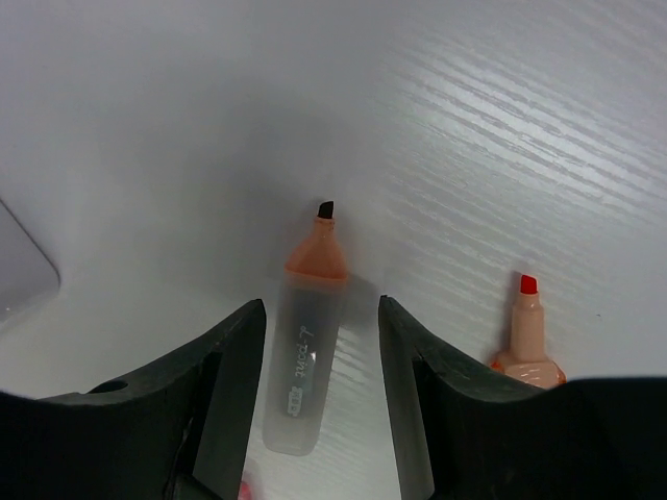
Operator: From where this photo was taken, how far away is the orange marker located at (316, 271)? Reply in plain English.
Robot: Roughly 14.6 cm from the viewpoint.
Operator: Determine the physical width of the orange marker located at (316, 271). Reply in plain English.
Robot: It measures about 2.4 cm.
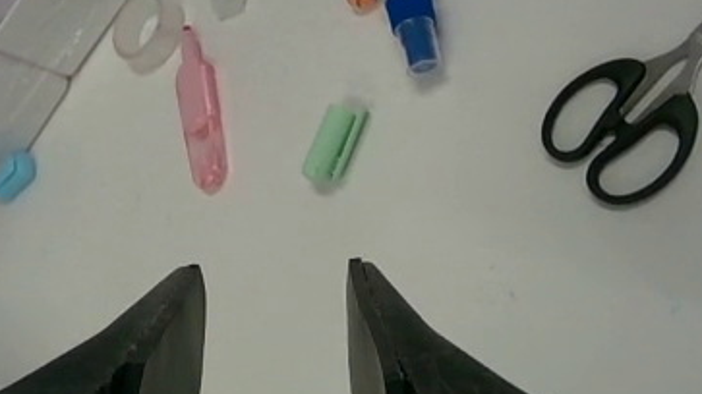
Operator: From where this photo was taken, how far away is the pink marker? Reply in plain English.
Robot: Roughly 46.9 cm from the viewpoint.
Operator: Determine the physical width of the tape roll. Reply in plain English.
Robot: It measures about 5.3 cm.
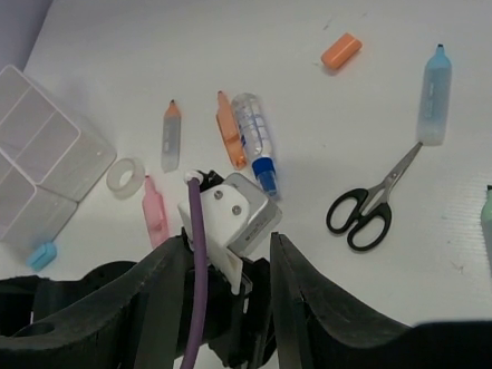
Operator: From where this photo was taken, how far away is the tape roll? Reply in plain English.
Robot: Roughly 58.8 cm from the viewpoint.
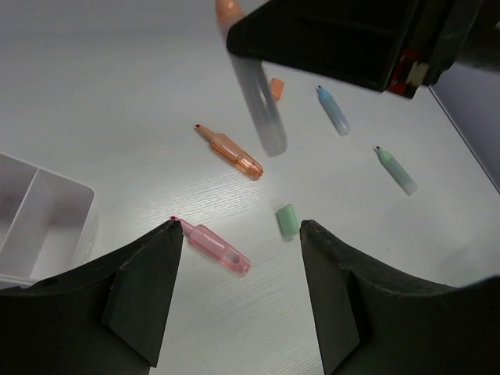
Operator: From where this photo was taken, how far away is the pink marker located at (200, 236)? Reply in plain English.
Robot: Roughly 37.4 cm from the viewpoint.
